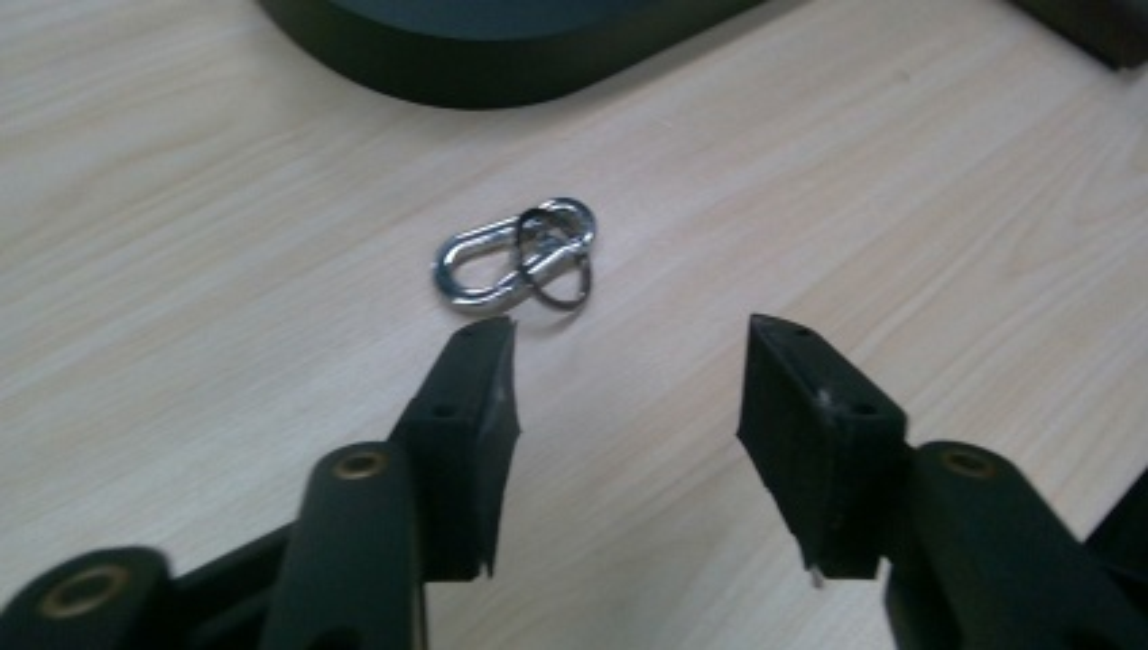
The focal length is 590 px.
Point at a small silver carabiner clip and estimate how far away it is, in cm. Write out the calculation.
Position in the image: (548, 236)
Endpoints: (436, 258), (588, 253)
Apparent size = sqrt((588 - 436)^2 + (258 - 253)^2) = 152 px
Real size ≈ 4.4 cm
Distance from the camera = focal length * real size / apparent size = 590 * 4.4 / 152 = 17.1 cm
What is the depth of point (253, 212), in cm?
16.1
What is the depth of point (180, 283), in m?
0.15
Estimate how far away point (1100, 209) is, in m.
0.22
